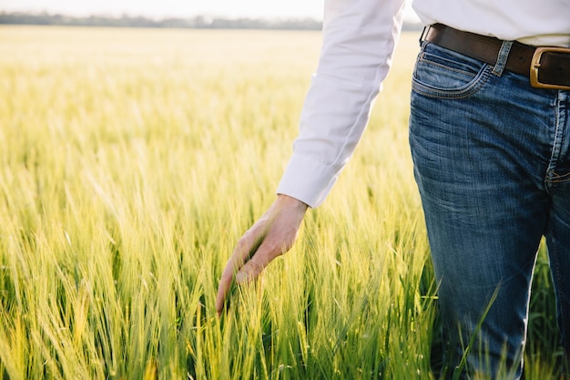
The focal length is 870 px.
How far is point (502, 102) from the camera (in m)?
1.365
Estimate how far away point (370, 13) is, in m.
1.479
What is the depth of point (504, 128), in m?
1.379
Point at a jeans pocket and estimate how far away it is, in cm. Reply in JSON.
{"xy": [447, 74], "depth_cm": 140.6}
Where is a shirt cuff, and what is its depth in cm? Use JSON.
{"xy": [307, 179], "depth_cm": 150.4}
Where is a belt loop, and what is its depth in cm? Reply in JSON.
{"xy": [502, 57], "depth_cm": 135.6}
